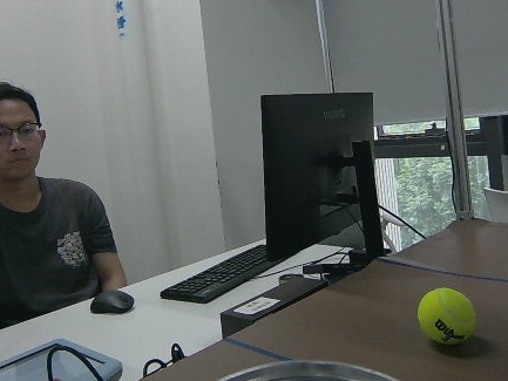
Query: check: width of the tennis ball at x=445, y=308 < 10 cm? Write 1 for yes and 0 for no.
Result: 1
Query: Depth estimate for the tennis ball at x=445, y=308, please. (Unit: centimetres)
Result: 66.0 cm
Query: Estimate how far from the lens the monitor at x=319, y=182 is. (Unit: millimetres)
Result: 1168 mm
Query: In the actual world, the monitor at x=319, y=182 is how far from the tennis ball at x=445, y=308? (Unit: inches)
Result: 20.9 in
